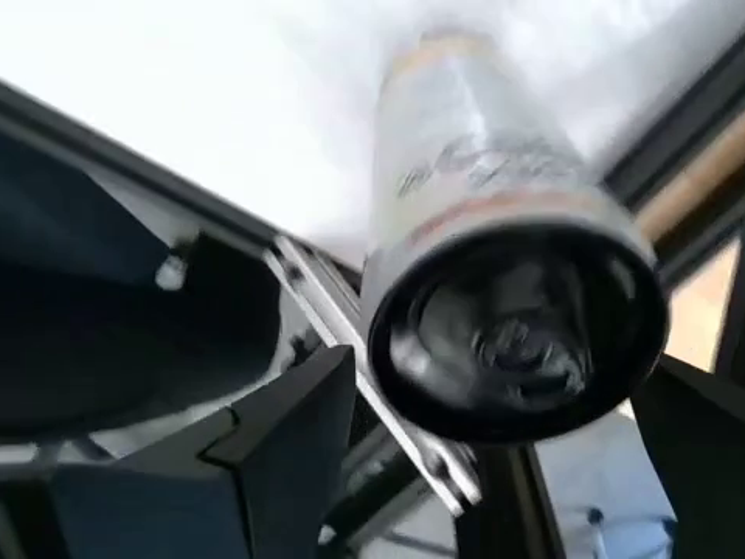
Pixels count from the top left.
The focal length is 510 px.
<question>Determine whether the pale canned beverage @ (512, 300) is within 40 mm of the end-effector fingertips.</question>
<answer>yes</answer>
